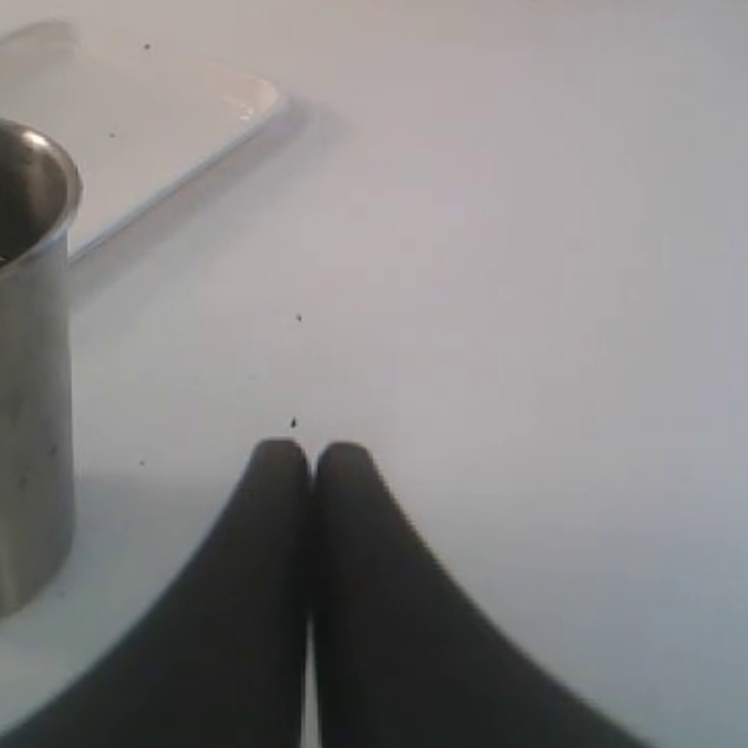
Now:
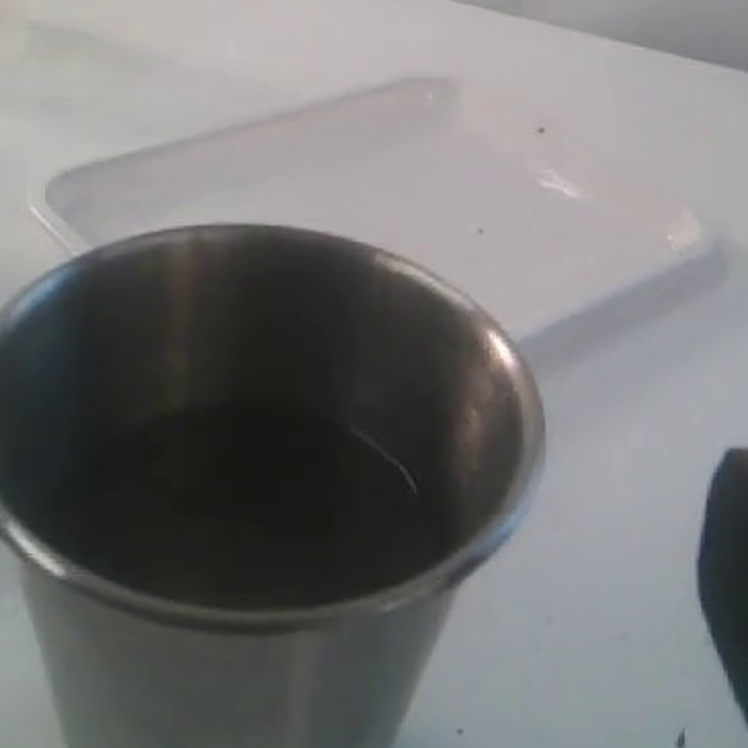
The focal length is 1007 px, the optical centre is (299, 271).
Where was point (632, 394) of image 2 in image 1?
[240, 221]
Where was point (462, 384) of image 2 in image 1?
[35, 183]
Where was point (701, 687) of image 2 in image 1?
[298, 382]
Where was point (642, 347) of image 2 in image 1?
[245, 188]
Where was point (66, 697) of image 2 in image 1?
out of view
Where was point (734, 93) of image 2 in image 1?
out of view
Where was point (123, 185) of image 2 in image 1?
out of view
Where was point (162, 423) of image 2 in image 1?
out of view
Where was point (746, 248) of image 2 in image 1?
[317, 102]
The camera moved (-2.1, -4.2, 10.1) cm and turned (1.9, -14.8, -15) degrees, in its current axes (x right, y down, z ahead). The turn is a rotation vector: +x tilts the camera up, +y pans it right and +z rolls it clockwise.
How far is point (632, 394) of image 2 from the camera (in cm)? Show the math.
In image 1: (240, 221)
Lens distortion: small
Corrected for the turn = (240, 221) rotated by (-1.9, 14.8, 15) degrees = (511, 274)
Shift in x = 511 - 632 = -121 px
Pixels from centre = 511 - 299 = 212 px
Depth = (focal length × move right - pixels from centre × move ahead) / shift = (1007 × (-2.1) - 212 × 10.1) / (-121) = (-2114.7 - 2141.2) / (-121) = -4255.9 / (-121) = 35.2 cm
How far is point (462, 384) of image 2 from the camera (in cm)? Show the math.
In image 1: (35, 183)
Lens distortion: small
Corrected for the turn = (35, 183) rotated by (-1.9, 14.8, 15) degrees = (325, 189)
Shift in y = 189 - 384 = -195 px
Pixels from centre = 189 - 271 = -82 px
Depth = (focal length × move down - pixels from centre × move ahead) / shift = (1007 × (-4.2) - (-82) × 10.1) / (-195) = (-4229.4 - (-828.2)) / (-195) = -3401.2 / (-195) = 17.4 cm
